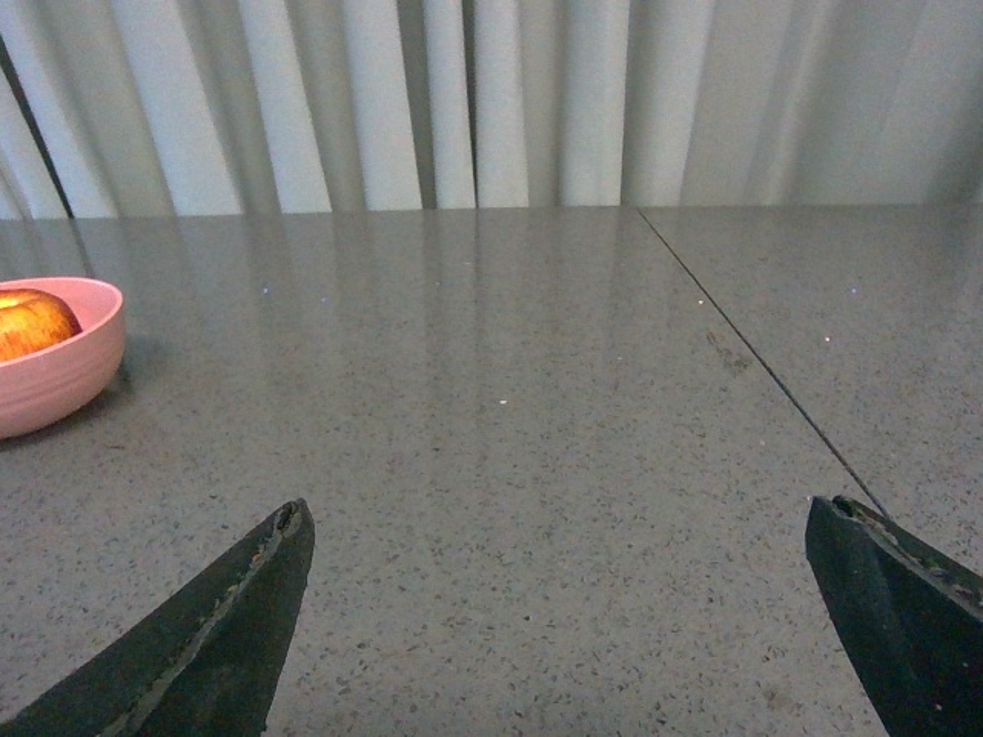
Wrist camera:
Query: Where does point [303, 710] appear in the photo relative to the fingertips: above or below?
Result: below
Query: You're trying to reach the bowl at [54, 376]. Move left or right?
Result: left
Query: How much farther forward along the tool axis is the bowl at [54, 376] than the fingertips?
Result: 188 mm
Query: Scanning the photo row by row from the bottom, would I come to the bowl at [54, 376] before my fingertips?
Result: no
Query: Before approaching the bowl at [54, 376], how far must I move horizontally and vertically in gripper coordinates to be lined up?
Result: left: 229 mm, then down: 84 mm
